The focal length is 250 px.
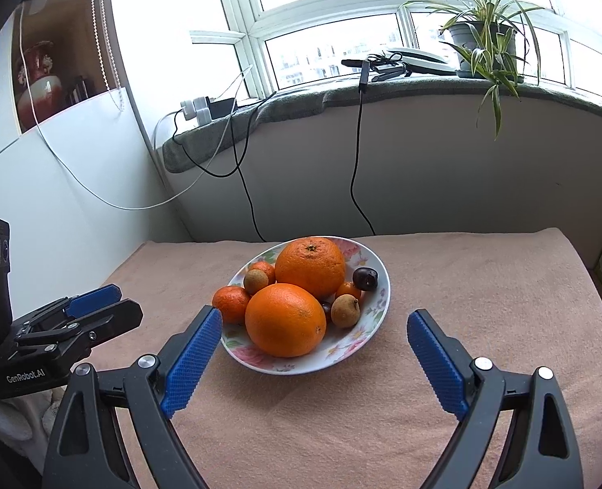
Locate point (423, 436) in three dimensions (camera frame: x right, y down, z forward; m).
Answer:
(0.088, 0.143, 0.129)

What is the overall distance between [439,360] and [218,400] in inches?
8.37

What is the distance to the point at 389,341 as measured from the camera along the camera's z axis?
210 millimetres

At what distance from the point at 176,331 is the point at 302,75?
121.7 centimetres

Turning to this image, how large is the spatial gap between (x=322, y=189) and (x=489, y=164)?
31.9 cm

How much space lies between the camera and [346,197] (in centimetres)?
46.0

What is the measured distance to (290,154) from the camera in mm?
442

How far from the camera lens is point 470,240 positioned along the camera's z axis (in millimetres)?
273

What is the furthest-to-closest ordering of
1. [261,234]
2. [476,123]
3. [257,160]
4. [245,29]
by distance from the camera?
1. [245,29]
2. [261,234]
3. [257,160]
4. [476,123]

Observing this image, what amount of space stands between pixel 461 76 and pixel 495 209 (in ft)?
0.857

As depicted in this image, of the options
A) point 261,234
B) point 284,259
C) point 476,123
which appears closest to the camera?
point 284,259

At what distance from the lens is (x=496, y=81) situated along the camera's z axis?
0.196m

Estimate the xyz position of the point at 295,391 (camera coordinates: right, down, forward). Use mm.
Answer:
(-6, 129, 195)

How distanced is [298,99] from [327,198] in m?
0.194

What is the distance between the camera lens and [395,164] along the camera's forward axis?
0.396m

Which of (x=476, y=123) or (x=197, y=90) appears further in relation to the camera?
(x=197, y=90)

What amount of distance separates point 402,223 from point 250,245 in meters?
0.284

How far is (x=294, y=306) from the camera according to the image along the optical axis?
19.3 cm

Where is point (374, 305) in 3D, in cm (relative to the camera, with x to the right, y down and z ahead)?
(6.7, 5.6, 22.0)

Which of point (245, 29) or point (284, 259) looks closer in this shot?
point (284, 259)

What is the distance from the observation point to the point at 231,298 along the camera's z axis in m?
0.231

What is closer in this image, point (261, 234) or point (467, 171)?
point (467, 171)

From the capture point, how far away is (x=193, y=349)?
0.083 meters
